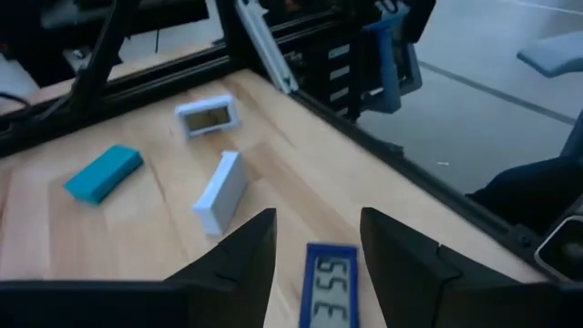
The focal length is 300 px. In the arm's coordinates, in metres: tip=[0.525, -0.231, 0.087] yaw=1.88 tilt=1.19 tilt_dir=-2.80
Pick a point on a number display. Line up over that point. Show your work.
Number display: pixel (330, 291)
Spot straight below the gripper: (326, 314)
Offset right in the image ≈ 0.003 m
Offset up in the image ≈ 0.013 m
Image right, in the arm's axes = (cos(yaw), sin(yaw)) = (cos(1.88), sin(1.88)) = (-0.304, 0.953)
Image up, in the arm's axes = (-sin(yaw), cos(yaw)) = (-0.953, -0.304)
Move = offset right · image right + offset up · image up = 0.003 · (-0.304, 0.953) + 0.013 · (-0.953, -0.304) = (-0.013, -0.001) m
Goal = tip + move = (0.525, -0.231) + (-0.013, -0.001) = (0.512, -0.232) m
Length of the move = √((-0.013)² + (-0.001)²) = 0.013 m
Lined up to begin with (within 0.02 m)? 0.013 < 0.02, so yes
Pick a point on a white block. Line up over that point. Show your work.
White block: pixel (220, 190)
Spot straight below the gripper: (326, 314)
Offset right in the image ≈ -0.071 m
Offset up in the image ≈ 0.083 m
Image right, in the arm's axes = (cos(yaw), sin(yaw)) = (cos(1.88), sin(1.88)) = (-0.304, 0.953)
Image up, in the arm's axes = (-sin(yaw), cos(yaw)) = (-0.953, -0.304)
Move = offset right · image right + offset up · image up = -0.071 · (-0.304, 0.953) + 0.083 · (-0.953, -0.304) = (-0.058, -0.093) m
Goal = tip + move = (0.525, -0.231) + (-0.058, -0.093) = (0.467, -0.324) m
Length of the move = √((-0.058)² + (-0.093)²) = 0.110 m
Lined up to begin with (within 0.02 m)? 0.110 ≥ 0.02, so no
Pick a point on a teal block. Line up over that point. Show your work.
Teal block: pixel (103, 173)
Spot straight below the gripper: (326, 314)
Offset right in the image ≈ -0.196 m
Offset up in the image ≈ 0.130 m
Image right, in the arm's axes = (cos(yaw), sin(yaw)) = (cos(1.88), sin(1.88)) = (-0.304, 0.953)
Image up, in the arm's axes = (-sin(yaw), cos(yaw)) = (-0.953, -0.304)
Move = offset right · image right + offset up · image up = -0.196 · (-0.304, 0.953) + 0.130 · (-0.953, -0.304) = (-0.064, -0.226) m
Goal = tip + move = (0.525, -0.231) + (-0.064, -0.226) = (0.461, -0.457) m
Length of the move = √((-0.064)² + (-0.226)²) = 0.235 m
Lined up to begin with (within 0.02 m)? 0.235 ≥ 0.02, so no
